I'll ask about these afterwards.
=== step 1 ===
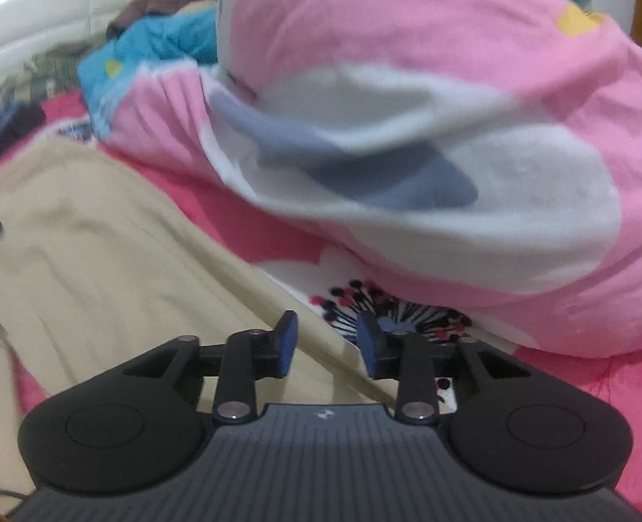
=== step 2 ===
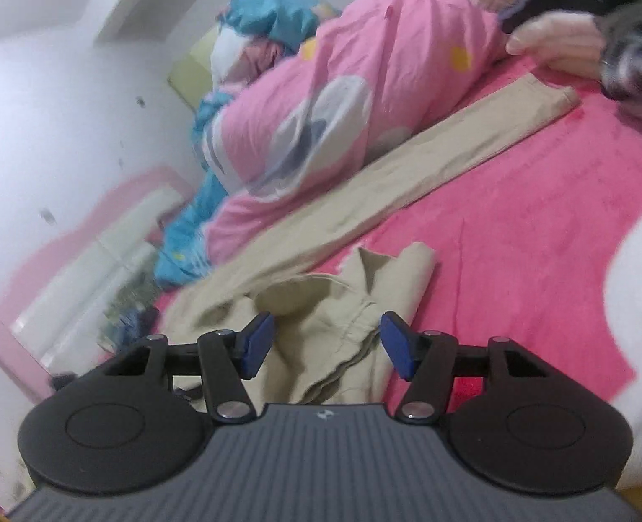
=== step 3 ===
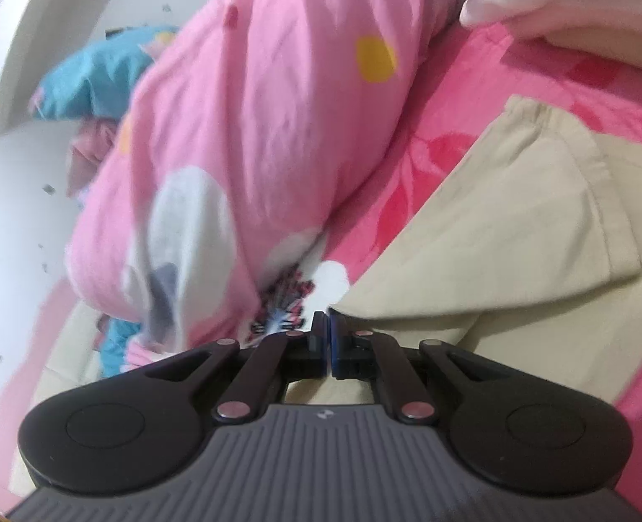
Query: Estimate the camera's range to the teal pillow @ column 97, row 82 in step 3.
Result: About 34.1 cm.
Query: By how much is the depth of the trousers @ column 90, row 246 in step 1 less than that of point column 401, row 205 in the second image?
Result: 12.5 cm.
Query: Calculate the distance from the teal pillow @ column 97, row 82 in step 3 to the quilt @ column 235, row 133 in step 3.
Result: About 33.3 cm.
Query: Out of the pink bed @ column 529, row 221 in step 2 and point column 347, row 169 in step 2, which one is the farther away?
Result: Point column 347, row 169 in step 2.
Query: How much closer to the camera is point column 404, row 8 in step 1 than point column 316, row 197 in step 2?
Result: 49.0 cm.
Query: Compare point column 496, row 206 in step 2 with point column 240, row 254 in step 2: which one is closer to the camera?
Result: Point column 496, row 206 in step 2.
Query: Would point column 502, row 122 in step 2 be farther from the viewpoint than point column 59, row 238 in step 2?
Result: No.
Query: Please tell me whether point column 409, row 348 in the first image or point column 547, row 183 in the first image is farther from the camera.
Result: Point column 547, row 183 in the first image.
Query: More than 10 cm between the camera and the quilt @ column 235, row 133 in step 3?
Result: Yes.
